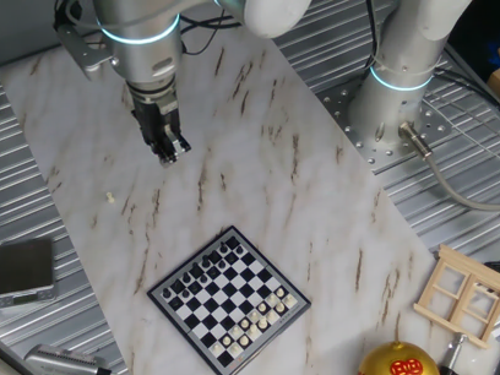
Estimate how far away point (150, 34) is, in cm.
67.6
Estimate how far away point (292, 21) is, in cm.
66.1
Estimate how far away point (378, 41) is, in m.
1.046
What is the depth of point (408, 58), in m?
1.008
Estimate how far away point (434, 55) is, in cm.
101.5
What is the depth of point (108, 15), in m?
0.654
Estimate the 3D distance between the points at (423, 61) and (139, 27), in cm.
56.6
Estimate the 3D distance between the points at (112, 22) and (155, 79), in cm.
9.9
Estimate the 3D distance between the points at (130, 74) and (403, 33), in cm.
49.8
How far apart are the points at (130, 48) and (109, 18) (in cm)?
5.0
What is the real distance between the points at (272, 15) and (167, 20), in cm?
13.4
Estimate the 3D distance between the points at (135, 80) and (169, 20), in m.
0.099
